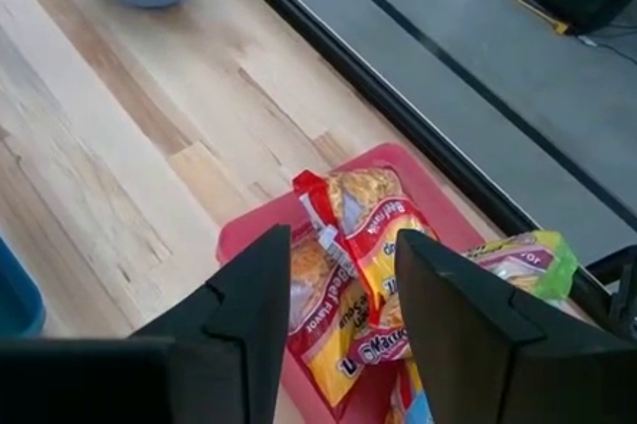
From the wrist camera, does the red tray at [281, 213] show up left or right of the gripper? Hmm, left.
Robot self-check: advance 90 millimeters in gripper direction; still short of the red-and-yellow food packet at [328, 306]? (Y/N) Y.
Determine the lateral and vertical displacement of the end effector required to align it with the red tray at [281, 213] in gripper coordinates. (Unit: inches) The in-plane displacement from the gripper axis to the red tray at [281, 213] amounts to 1.0 inches left and 3.8 inches down.
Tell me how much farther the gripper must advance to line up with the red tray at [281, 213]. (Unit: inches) 8.3 inches ahead.
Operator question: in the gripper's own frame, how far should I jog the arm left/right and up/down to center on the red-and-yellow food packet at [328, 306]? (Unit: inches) The gripper should go 0.3 inches right and 5.8 inches down.
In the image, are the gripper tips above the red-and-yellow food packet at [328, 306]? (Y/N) Y.
